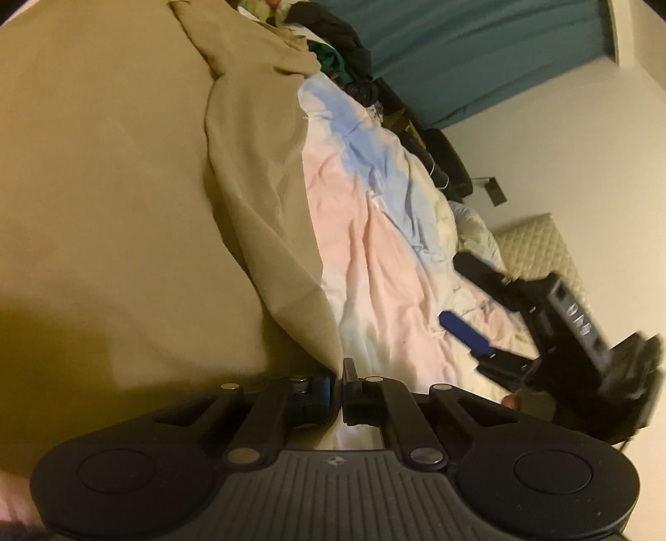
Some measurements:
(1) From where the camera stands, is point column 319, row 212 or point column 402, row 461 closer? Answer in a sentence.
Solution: In the comparison between point column 319, row 212 and point column 402, row 461, the closer to the camera is point column 402, row 461.
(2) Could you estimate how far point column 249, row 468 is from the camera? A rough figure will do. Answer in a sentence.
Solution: Relative to the camera, point column 249, row 468 sits at a depth of 5 cm.
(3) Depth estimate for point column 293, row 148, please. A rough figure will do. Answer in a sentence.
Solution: The distance between the lens and point column 293, row 148 is 33 cm.
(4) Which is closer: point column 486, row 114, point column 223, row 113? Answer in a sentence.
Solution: Of point column 486, row 114 and point column 223, row 113, the shallower in depth is point column 223, row 113.
